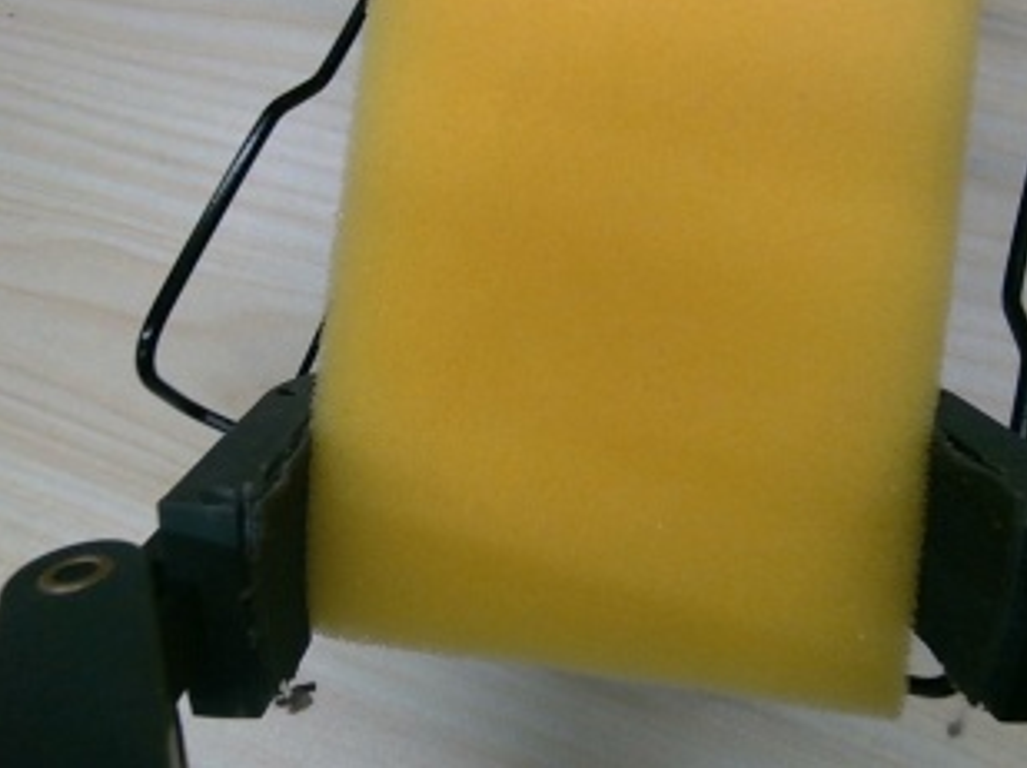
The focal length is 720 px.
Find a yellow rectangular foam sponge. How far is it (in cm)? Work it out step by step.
Pixel: (639, 280)
Opposite edges: (333, 276), (937, 343)
Size in pixels = sqrt((937 - 333)^2 + (343 - 276)^2) = 608 px
True size: about 6.6 cm
Depth = focal length * true size / size in pixels = 720 * 6.6 / 608 = 7.8 cm
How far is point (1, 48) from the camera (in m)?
0.22
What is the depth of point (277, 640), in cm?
7.4
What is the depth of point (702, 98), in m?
0.08
